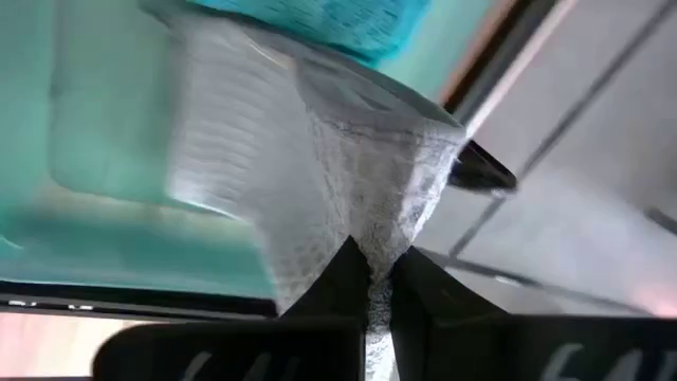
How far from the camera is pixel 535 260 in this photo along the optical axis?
1.972 meters

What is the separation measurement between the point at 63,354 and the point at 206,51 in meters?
0.316

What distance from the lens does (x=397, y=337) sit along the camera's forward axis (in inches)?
3.17

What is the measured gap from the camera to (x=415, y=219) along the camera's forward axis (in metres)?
0.092

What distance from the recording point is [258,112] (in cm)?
21.4

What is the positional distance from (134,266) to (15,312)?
10.6 centimetres

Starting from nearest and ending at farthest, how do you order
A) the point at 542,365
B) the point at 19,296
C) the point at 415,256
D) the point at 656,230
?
the point at 542,365
the point at 415,256
the point at 19,296
the point at 656,230

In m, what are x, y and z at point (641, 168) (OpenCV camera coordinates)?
(1.485, -0.116, 1.695)

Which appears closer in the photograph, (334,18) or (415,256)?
(415,256)

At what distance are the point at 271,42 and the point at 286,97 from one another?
1.22 inches

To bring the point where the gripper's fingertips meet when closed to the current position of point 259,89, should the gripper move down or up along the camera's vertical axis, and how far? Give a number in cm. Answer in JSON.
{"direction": "up", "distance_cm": 8.0}

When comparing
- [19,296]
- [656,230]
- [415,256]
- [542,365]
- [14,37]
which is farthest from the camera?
[656,230]

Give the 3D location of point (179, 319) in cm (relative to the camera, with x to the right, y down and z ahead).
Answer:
(-15.2, 11.7, 31.5)

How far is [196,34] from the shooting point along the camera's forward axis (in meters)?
0.193

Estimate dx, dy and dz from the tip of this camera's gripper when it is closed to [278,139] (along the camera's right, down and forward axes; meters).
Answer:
(-0.051, -0.052, 0.105)

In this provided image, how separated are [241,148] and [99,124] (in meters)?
0.086

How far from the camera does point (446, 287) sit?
70 mm

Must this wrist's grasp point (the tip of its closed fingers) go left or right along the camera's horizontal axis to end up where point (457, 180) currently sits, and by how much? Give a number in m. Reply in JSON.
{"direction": "right", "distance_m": 0.078}

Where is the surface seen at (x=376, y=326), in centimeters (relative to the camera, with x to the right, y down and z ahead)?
(0.9, 3.5, 9.1)

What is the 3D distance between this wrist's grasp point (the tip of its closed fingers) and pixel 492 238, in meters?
1.798

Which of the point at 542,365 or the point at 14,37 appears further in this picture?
the point at 14,37

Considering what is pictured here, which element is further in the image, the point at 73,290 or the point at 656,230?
the point at 656,230

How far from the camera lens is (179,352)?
0.035m

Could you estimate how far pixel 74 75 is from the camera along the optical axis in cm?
19.1

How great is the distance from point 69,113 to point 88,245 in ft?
0.307

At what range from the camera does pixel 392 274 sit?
0.269 feet

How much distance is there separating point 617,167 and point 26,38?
6.819ft
